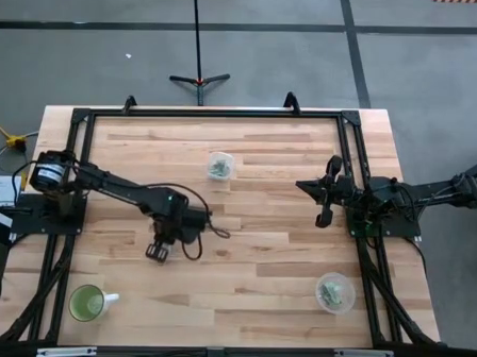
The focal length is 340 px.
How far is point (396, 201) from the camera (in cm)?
84.7
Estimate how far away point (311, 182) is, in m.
0.89
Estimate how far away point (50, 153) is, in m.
0.71
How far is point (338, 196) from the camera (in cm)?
83.3
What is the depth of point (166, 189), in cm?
77.5
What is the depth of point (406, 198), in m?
0.85
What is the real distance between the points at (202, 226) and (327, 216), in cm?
30.8
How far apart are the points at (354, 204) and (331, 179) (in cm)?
8.3
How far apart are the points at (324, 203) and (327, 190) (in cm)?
3.8
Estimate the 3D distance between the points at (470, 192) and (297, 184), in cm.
42.9
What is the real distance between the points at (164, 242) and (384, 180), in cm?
57.3
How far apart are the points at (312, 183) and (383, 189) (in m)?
0.17
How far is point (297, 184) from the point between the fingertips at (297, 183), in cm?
0.7
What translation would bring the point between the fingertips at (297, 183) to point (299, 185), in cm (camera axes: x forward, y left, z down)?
-0.9, -0.3, 0.5
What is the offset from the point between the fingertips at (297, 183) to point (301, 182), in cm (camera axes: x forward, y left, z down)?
-0.7, -0.9, -0.3
